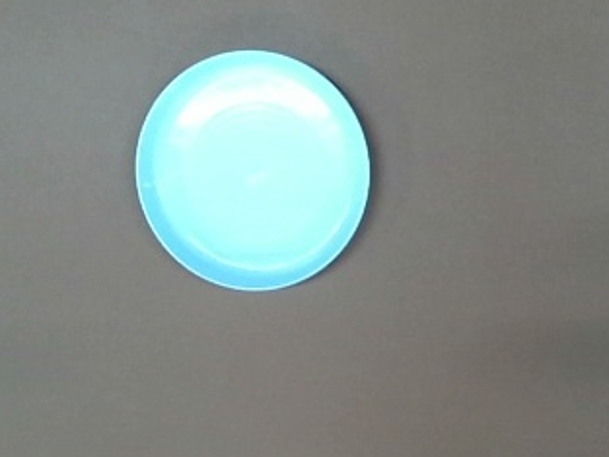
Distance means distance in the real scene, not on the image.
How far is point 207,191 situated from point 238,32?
0.13 m

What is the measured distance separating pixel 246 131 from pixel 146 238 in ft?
0.41

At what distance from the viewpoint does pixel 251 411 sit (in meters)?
0.64

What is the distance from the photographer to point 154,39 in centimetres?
61.5

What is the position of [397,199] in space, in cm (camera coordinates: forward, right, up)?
(59.4, 7.4, 2.3)

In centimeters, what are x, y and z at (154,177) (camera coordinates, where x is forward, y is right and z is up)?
(61.6, -11.8, 4.0)

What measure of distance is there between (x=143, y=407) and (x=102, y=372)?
0.05 metres

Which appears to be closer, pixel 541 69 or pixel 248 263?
pixel 541 69

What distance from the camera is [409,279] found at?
599 mm

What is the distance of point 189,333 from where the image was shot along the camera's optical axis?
2.092 feet

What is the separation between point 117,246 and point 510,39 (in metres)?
0.35

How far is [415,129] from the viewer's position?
58.6 cm

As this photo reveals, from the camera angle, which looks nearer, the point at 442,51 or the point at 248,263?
the point at 442,51

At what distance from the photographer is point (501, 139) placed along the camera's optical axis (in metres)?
0.57

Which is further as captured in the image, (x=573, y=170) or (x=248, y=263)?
(x=248, y=263)

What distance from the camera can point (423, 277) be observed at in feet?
1.96

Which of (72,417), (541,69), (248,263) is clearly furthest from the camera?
(72,417)

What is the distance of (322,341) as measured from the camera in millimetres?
618

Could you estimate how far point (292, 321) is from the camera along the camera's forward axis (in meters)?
0.62

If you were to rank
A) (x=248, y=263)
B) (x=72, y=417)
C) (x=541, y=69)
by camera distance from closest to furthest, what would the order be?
(x=541, y=69)
(x=248, y=263)
(x=72, y=417)

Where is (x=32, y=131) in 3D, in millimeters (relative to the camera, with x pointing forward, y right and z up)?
(641, -222, 79)

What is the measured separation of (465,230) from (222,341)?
0.724 feet

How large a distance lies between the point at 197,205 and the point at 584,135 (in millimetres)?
308
